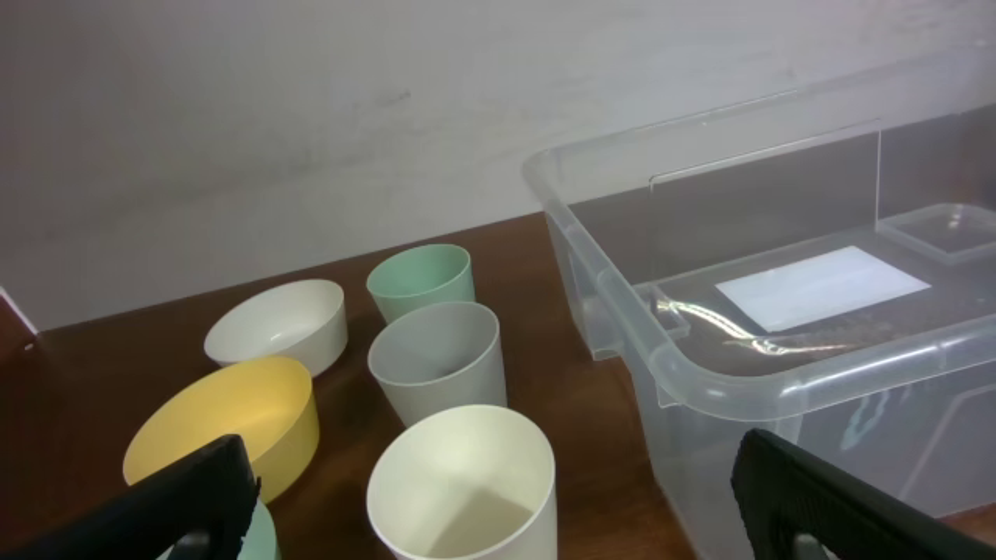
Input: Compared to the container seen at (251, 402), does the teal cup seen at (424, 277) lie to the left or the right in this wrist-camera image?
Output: right
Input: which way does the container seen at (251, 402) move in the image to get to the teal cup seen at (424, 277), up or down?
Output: up
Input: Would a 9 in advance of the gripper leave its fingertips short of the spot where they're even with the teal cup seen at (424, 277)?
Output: yes
